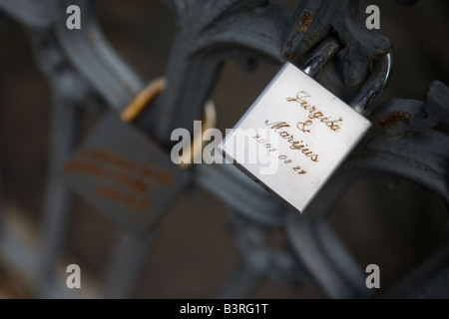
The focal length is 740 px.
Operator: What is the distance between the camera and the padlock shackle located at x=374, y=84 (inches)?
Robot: Somewhere near 13 in.
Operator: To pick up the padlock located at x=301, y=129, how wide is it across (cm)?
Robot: About 5 cm.
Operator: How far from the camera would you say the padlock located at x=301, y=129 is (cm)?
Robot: Maybe 34 cm.
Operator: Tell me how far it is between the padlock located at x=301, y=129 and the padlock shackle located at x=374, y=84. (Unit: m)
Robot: roughly 0.04 m
